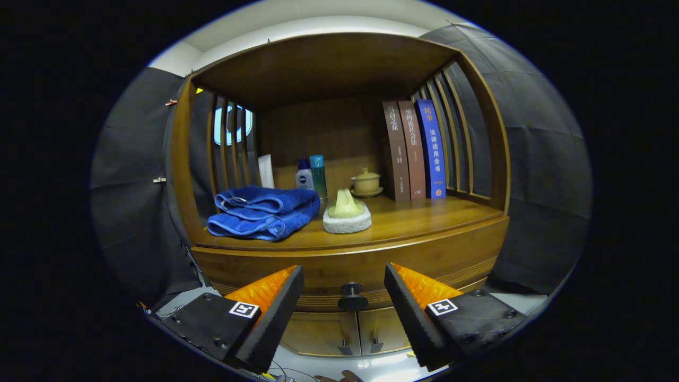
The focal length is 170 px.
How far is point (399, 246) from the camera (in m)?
0.19
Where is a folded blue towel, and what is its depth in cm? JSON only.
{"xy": [263, 212], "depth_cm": 25.1}
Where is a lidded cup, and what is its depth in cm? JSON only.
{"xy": [366, 182], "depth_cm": 43.7}
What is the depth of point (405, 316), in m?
0.07
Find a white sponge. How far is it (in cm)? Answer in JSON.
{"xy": [347, 223], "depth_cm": 23.8}
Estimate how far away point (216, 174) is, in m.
0.29
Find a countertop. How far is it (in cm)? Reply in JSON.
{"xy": [424, 223], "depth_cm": 23.7}
